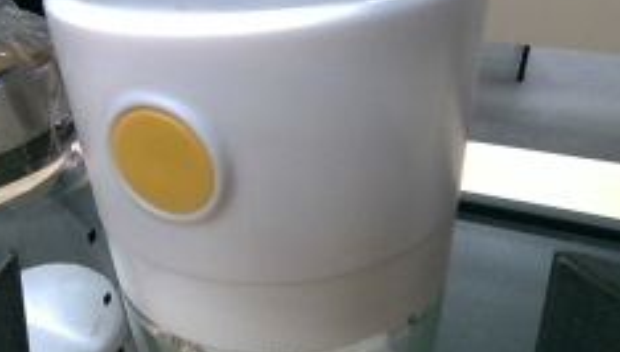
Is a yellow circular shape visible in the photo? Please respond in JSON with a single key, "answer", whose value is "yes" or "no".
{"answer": "yes"}

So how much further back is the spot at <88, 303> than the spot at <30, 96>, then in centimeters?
2.9 centimetres

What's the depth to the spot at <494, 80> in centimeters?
214.7 centimetres

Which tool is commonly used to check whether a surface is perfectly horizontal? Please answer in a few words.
A spirit level

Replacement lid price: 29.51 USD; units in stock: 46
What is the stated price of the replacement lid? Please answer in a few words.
29.51 USD

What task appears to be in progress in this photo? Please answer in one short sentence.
The gripper appears to be positioned to grasp a white-topped container.

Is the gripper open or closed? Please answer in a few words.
Open, with its fingers apart.

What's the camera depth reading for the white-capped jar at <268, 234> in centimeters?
6.9 centimetres

